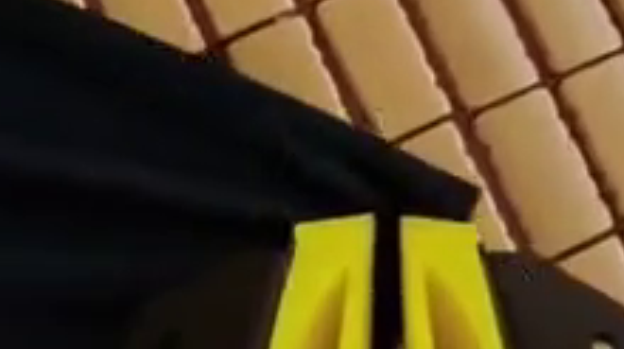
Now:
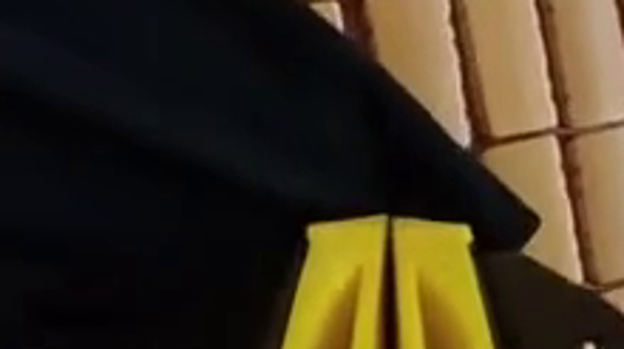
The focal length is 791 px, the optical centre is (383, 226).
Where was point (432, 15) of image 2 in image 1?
[303, 44]
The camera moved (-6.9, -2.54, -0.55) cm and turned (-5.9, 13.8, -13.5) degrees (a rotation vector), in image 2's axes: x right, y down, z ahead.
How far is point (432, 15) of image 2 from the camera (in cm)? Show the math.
Match in image 1: (303, 44)
Lens distortion: small
Corrected for the turn = (303, 44) rotated by (5.9, -13.8, 13.5) degrees = (158, -94)
Shift in x = 158 - 432 = -274 px
Pixels from centre = 158 - 383 = -225 px
Depth = (focal length * move right - pixels from centre * move ahead) / shift = (791 * (-6.9) - (-225) * (-0.55)) / (-274) = (-5457.9 - 123.75) / (-274) = -5581.65 / (-274) = 20.4 cm
